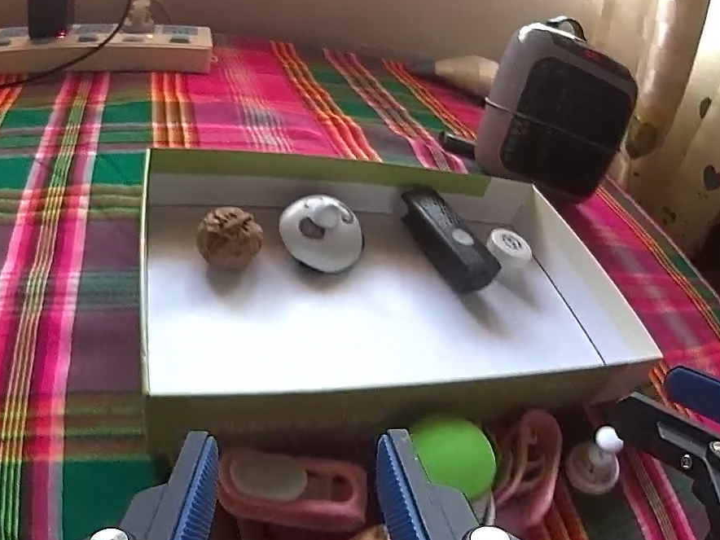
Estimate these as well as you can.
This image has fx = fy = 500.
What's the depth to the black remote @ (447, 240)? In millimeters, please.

247 mm

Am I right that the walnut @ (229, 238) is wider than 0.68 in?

yes

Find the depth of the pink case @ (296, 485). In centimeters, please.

14.2 cm

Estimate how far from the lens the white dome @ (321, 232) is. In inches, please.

9.2 in

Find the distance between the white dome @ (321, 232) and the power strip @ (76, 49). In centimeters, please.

29.8 cm

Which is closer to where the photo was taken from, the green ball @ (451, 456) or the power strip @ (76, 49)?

the green ball

